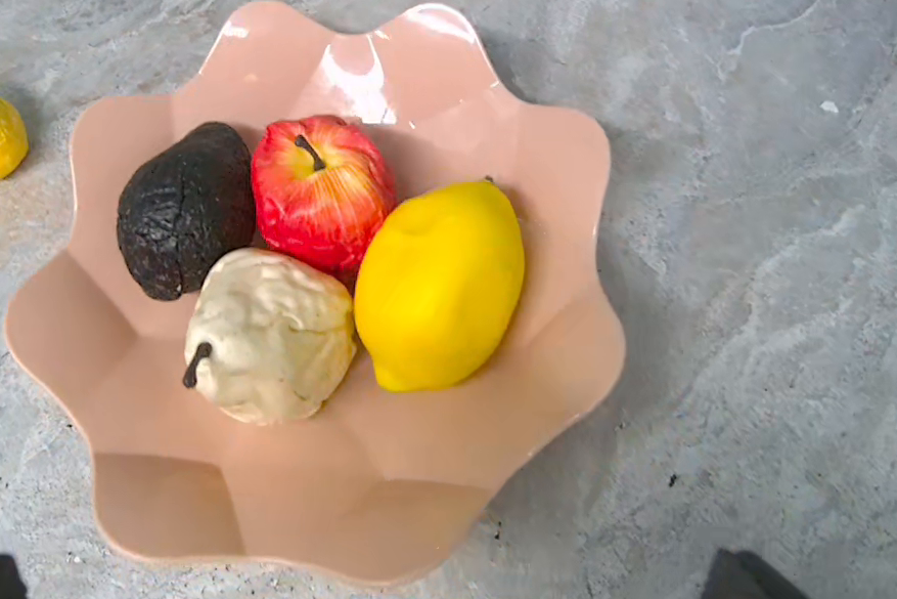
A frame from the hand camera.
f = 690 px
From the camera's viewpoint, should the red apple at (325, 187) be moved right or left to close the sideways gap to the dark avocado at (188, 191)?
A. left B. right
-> A
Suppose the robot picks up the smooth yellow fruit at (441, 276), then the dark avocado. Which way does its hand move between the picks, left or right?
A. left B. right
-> A
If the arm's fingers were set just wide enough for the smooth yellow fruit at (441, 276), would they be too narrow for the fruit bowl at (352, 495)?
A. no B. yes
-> B
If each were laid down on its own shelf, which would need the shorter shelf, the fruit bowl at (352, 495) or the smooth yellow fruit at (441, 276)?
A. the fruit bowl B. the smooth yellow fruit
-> B
